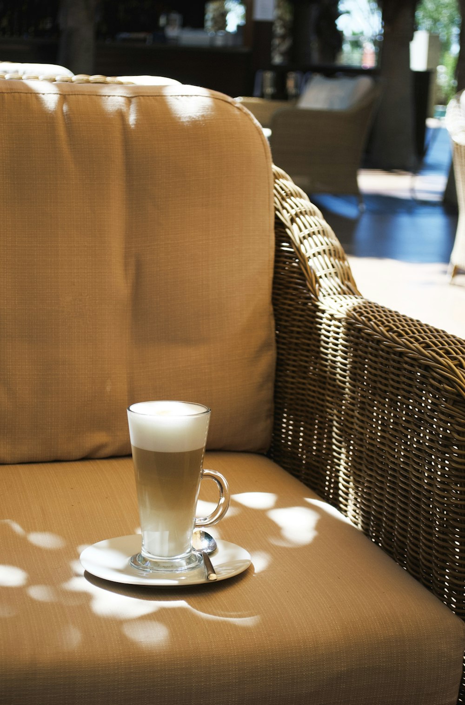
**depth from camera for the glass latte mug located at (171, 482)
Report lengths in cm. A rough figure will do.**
around 113 cm

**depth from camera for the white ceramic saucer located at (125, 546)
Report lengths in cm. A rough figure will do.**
around 118 cm

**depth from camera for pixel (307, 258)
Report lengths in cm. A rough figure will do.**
around 152 cm

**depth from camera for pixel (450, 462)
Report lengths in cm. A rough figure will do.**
around 121 cm

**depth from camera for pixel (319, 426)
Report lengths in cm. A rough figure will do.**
around 149 cm

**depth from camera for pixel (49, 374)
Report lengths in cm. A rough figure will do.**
around 143 cm

